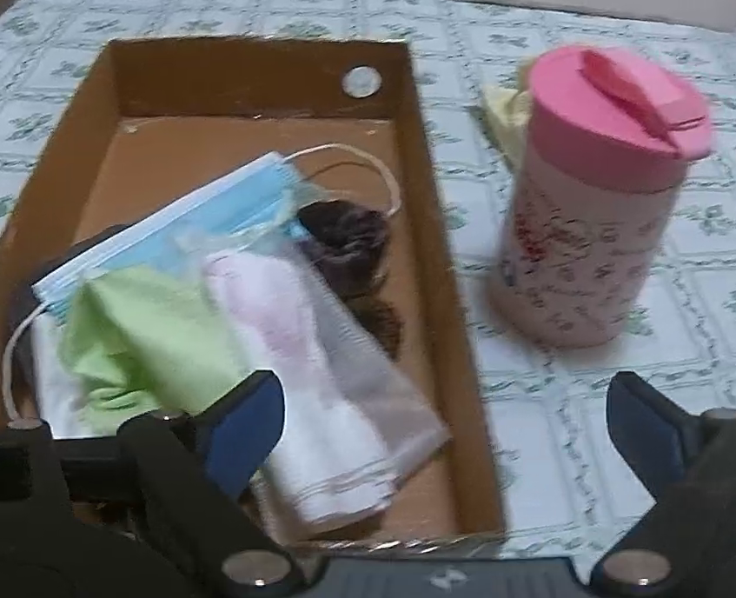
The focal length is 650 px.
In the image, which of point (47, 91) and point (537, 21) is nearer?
point (47, 91)

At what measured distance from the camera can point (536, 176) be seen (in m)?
0.29

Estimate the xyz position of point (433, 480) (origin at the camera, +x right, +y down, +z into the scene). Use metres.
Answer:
(0.027, 0.081, 0.280)

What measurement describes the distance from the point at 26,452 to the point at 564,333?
0.967ft

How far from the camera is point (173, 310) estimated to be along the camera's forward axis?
0.783 ft

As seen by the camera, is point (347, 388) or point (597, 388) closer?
point (347, 388)

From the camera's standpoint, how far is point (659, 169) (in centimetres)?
25.5

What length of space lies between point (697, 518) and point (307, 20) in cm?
61.1

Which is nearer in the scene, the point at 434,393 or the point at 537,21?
the point at 434,393

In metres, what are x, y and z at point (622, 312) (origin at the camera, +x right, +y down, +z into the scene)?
(0.136, 0.009, 0.331)

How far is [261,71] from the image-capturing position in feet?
1.41

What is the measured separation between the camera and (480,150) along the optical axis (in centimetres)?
45.8

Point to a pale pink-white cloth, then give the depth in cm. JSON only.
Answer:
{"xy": [324, 377], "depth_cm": 27.8}

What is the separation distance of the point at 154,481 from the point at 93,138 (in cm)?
37.0

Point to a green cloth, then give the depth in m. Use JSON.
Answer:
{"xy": [143, 335], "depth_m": 0.233}

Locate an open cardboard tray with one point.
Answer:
(425, 254)

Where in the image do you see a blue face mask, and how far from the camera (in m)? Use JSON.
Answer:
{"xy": [186, 231], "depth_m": 0.316}

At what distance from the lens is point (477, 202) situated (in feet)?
1.37

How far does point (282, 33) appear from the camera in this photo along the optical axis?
22.37 inches

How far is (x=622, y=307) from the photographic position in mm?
327

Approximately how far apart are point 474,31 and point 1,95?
45.0 centimetres
